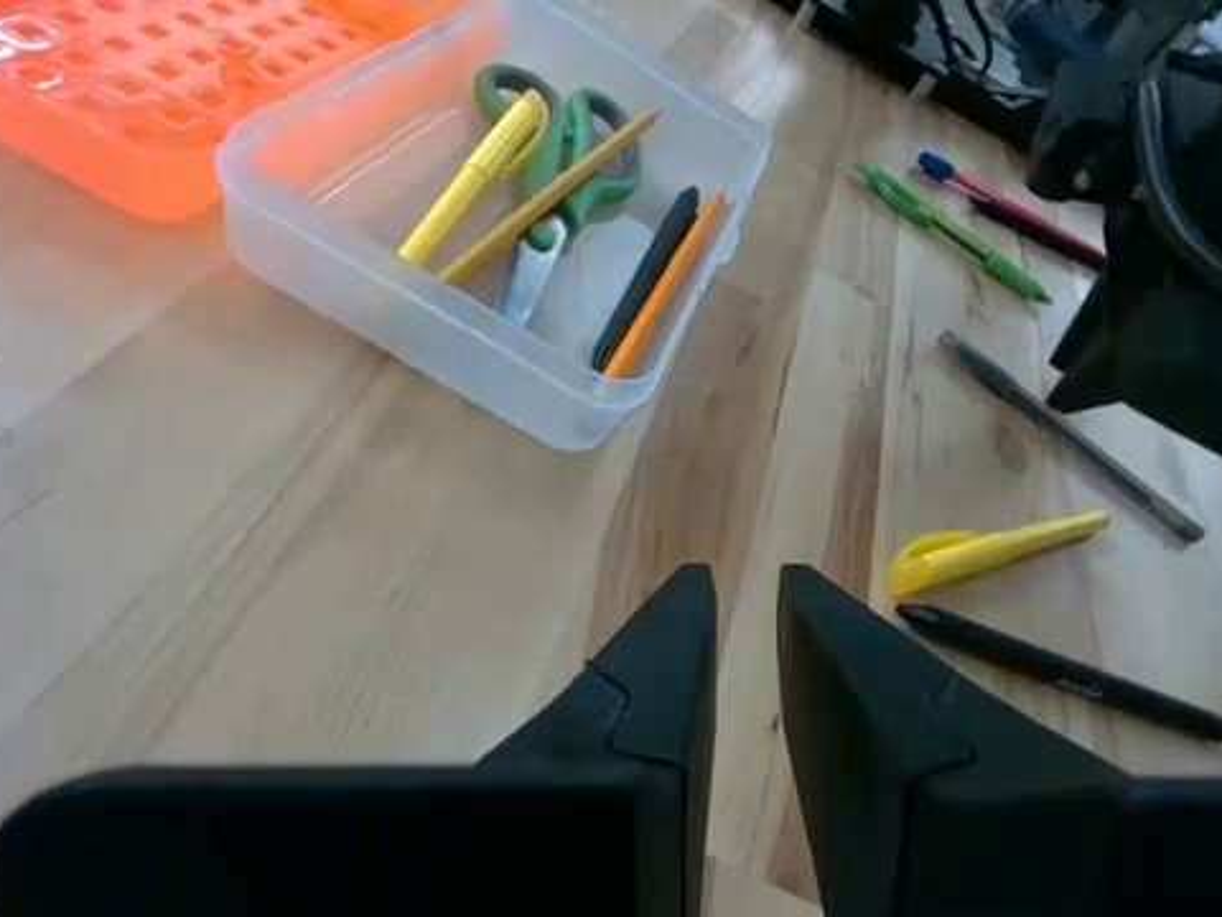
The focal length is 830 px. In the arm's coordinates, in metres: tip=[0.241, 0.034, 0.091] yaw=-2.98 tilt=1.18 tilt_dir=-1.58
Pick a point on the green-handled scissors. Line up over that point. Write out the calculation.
Green-handled scissors: at (586, 105)
Spot straight below the gripper: (544, 866)
Error right in the image ≈ -0.029 m (measured in the arm's xy plane; from this camera angle, the point appears right of the landing spot)
Error up in the image ≈ 0.306 m
Image right, in the arm's axes = (cos(yaw), sin(yaw)) = (cos(-2.98), sin(-2.98)) = (-0.987, -0.161)
Image up, in the arm's axes = (-sin(yaw), cos(yaw)) = (0.161, -0.987)
Move = error right × image right + error up × image up = -0.029 × (-0.987, -0.161) + 0.306 × (0.161, -0.987) = (0.078, -0.297) m
Goal = tip + move = (0.241, 0.034) + (0.078, -0.297) = (0.319, -0.263) m
Distance to move = √(0.078² + (-0.297)²) = 0.307 m
Lined up to begin with (within 0.02 m)? 0.307 ≥ 0.02, so no
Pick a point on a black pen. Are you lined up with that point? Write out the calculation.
Black pen: at (948, 627)
Spot straight below the gripper: (544, 866)
Error right in the image ≈ 0.122 m
Error up in the image ≈ 0.090 m
Image right, in the arm's axes = (cos(yaw), sin(yaw)) = (cos(-2.98), sin(-2.98)) = (-0.987, -0.161)
Image up, in the arm's axes = (-sin(yaw), cos(yaw)) = (0.161, -0.987)
Move = error right × image right + error up × image up = 0.122 × (-0.987, -0.161) + 0.090 × (0.161, -0.987) = (-0.106, -0.108) m
Goal = tip + move = (0.241, 0.034) + (-0.106, -0.108) = (0.135, -0.074) m
Distance to move = √((-0.106)² + (-0.108)²) = 0.151 m
Lined up (within 0.02 m)? 0.151 ≥ 0.02, so no
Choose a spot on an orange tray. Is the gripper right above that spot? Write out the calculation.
Orange tray: at (110, 85)
Spot straight below the gripper: (544, 866)
Error right in the image ≈ -0.176 m
Error up in the image ≈ 0.205 m
Image right, in the arm's axes = (cos(yaw), sin(yaw)) = (cos(-2.98), sin(-2.98)) = (-0.987, -0.161)
Image up, in the arm's axes = (-sin(yaw), cos(yaw)) = (0.161, -0.987)
Move = error right × image right + error up × image up = -0.176 × (-0.987, -0.161) + 0.205 × (0.161, -0.987) = (0.207, -0.174) m
Goal = tip + move = (0.241, 0.034) + (0.207, -0.174) = (0.448, -0.140) m
Distance to move = √(0.207² + (-0.174)²) = 0.270 m
Lined up (within 0.02 m)? 0.270 ≥ 0.02, so no
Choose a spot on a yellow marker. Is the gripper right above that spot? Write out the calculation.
Yellow marker: at (948, 556)
Spot straight below the gripper: (544, 866)
Error right in the image ≈ 0.125 m
Error up in the image ≈ 0.116 m
Image right, in the arm's axes = (cos(yaw), sin(yaw)) = (cos(-2.98), sin(-2.98)) = (-0.987, -0.161)
Image up, in the arm's axes = (-sin(yaw), cos(yaw)) = (0.161, -0.987)
Move = error right × image right + error up × image up = 0.125 × (-0.987, -0.161) + 0.116 × (0.161, -0.987) = (-0.105, -0.135) m
Goal = tip + move = (0.241, 0.034) + (-0.105, -0.135) = (0.136, -0.101) m
Distance to move = √((-0.105)² + (-0.135)²) = 0.171 m
Lined up (within 0.02 m)? 0.171 ≥ 0.02, so no
